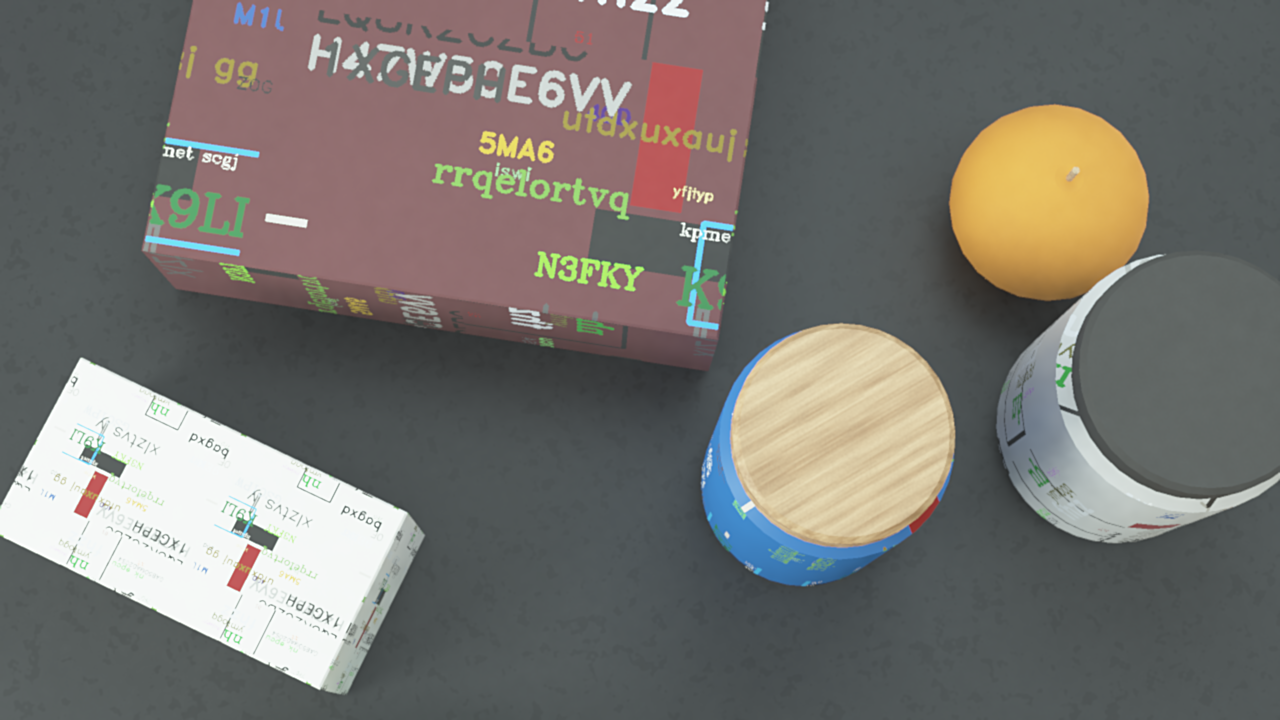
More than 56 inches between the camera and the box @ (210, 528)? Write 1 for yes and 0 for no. 0
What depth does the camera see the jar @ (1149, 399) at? Around 25.3 inches
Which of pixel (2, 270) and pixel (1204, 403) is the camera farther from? Pixel (2, 270)
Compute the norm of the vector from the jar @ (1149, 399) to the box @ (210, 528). Around 12.2 inches
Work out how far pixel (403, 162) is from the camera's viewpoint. Around 28.1 inches
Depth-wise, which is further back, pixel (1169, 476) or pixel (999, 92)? Pixel (999, 92)
